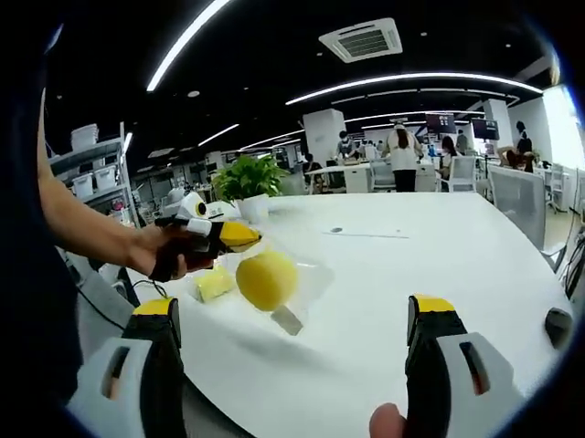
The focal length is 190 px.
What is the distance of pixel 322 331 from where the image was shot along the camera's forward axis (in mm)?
265

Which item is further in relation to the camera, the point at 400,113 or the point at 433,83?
the point at 400,113

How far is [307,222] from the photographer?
31.62 inches

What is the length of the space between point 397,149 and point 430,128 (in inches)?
36.24

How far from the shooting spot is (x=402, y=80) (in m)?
3.05

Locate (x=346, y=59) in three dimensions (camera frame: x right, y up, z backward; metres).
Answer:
(0.754, 2.224, -1.992)

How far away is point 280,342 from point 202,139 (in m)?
5.94

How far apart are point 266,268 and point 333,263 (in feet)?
0.95

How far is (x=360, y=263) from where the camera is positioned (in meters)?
0.44

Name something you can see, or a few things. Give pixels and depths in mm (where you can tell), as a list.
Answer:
- clear plastic bag [309,274]
- potted plant [249,178]: 847 mm
- round yellow silicone sample [267,280]: 205 mm
- white table [439,246]: 400 mm

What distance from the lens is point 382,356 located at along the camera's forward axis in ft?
0.62

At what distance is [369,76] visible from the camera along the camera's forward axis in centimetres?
283.1

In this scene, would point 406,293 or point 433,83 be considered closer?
point 406,293

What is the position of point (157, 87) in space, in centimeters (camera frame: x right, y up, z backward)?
(-213.9, 202.7, -193.2)

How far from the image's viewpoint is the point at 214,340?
0.867 ft

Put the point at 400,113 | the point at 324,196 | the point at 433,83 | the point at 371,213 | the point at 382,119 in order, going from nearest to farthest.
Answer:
the point at 371,213 < the point at 324,196 < the point at 433,83 < the point at 400,113 < the point at 382,119

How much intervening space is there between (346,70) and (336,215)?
3399 mm

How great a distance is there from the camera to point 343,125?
5.59m
